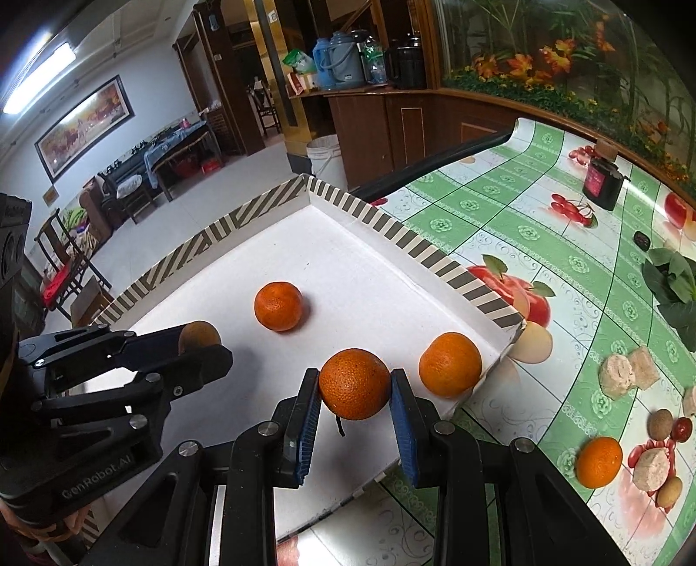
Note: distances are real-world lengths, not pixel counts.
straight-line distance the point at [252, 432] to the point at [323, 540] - 9 cm
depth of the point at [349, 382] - 10 cm
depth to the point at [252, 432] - 7 cm
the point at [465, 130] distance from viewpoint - 95 cm
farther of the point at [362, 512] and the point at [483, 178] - the point at [483, 178]
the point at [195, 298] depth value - 20 cm
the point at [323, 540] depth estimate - 10 cm
